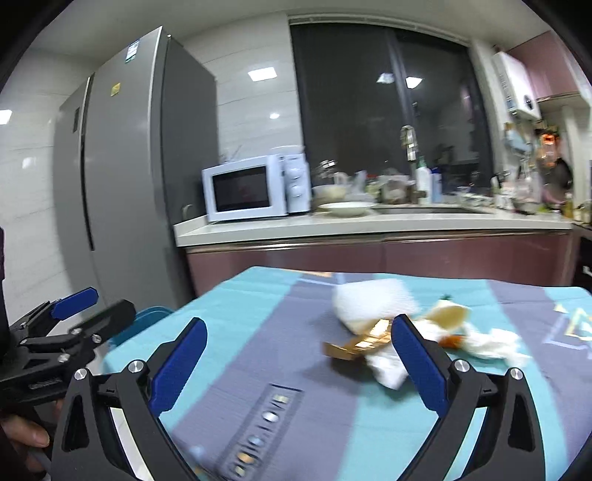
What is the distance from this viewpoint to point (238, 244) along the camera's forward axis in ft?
2.53

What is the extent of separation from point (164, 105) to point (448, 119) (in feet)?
5.80

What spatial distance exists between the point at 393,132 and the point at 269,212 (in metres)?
1.02

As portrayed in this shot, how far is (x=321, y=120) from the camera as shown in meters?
1.23

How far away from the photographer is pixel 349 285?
325mm

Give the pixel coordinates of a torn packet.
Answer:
[450, 318]

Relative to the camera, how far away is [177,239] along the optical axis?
0.78 m

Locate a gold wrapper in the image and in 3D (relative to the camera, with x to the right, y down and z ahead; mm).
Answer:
(361, 344), at (66, 92, 215)

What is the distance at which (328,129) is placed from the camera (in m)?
1.24

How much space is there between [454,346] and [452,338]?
0.036 feet

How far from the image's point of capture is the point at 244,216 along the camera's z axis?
91.5 centimetres

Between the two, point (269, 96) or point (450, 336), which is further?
point (269, 96)

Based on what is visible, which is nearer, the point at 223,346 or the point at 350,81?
the point at 223,346

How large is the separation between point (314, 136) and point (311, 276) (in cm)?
107.6

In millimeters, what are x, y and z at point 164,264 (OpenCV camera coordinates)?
(-479, 35, 723)

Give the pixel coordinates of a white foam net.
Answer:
[374,302]

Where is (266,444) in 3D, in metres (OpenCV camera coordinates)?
(-0.028, 0.172, 0.152)

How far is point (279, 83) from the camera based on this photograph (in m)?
1.07

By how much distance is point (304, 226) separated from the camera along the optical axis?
0.72 meters

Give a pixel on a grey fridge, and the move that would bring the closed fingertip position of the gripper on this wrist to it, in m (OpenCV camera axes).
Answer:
(122, 178), offset (-0.667, -0.331, 0.511)

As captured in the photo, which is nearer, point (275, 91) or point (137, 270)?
point (137, 270)
